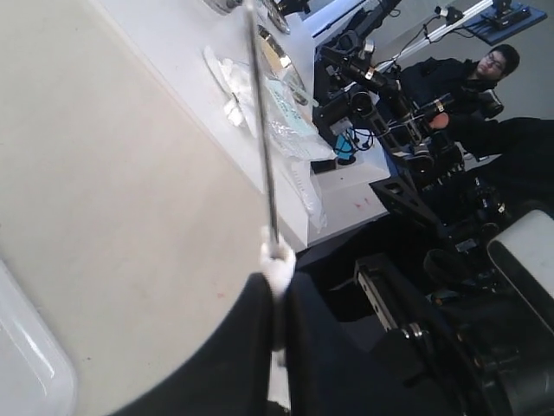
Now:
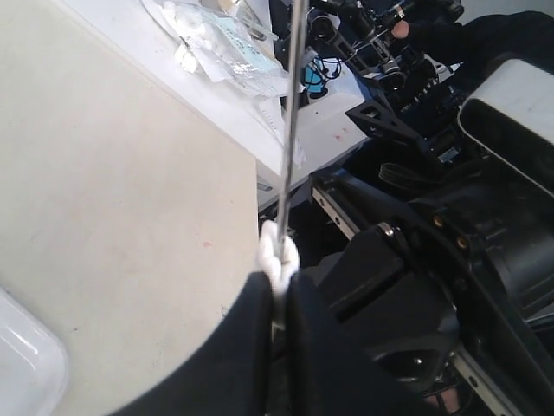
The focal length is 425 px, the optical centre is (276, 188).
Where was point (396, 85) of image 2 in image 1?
[424, 168]
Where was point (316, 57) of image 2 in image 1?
[350, 127]
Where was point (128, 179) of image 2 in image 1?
[162, 218]
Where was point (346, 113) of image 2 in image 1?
[370, 184]
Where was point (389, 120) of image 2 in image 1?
[410, 198]
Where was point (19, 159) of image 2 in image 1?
[72, 184]
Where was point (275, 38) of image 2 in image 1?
[316, 104]
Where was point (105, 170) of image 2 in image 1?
[143, 206]
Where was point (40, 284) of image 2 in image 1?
[66, 307]
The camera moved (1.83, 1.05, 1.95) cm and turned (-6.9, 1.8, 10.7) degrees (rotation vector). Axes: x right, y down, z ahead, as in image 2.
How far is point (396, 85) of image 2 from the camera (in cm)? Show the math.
Same point in image 1: (424, 168)
Lens distortion: small
Without the rotation = (424, 168) rotated by (6.9, -1.8, -10.7) degrees = (401, 91)
Disparity in y = 91 - 85 = 6 px, too small to triangulate
Depth by eye: about 134.5 cm
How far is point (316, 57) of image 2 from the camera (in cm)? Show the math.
Same point in image 1: (350, 127)
Lens distortion: small
Without the rotation = (350, 127) rotated by (6.9, -1.8, -10.7) degrees = (320, 62)
Disparity in y = 62 - 57 = 5 px, too small to triangulate
Depth by eye: about 131.0 cm
